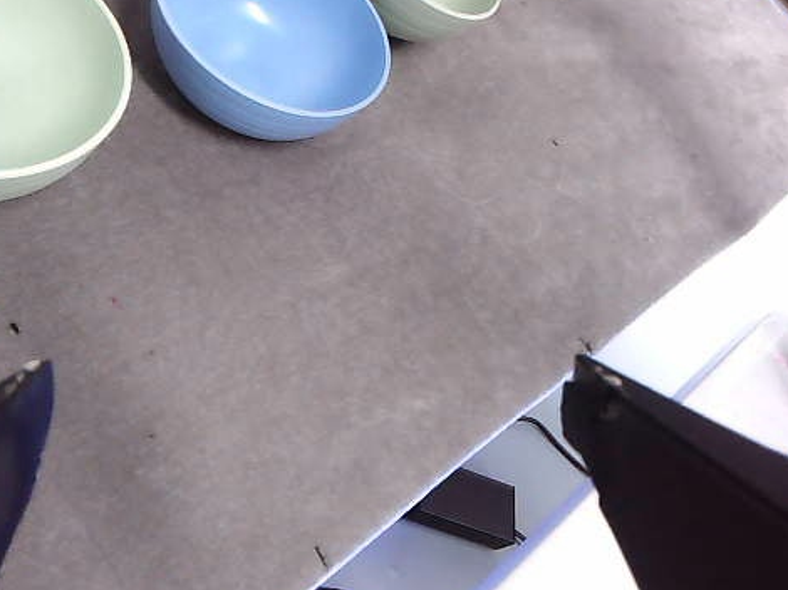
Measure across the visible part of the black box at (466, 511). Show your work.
Actual size: about 10.7 cm
Edge pixels: (458, 537), (479, 475)
Size in pixels = sqrt((479 - 458)^2 + (537 - 475)^2) = 65 px
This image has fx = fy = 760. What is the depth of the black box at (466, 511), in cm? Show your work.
Distance from the camera = focal length * actual size / size in pixels = 760 * 10.7 / 65 = 125.1 cm
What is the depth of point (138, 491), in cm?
30.7
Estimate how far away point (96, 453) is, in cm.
30.7
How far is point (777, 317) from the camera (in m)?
0.605
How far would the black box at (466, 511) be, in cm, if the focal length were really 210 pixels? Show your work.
Distance from the camera = focal length * actual size / size in pixels = 210 * 10.7 / 65 = 34.6 cm
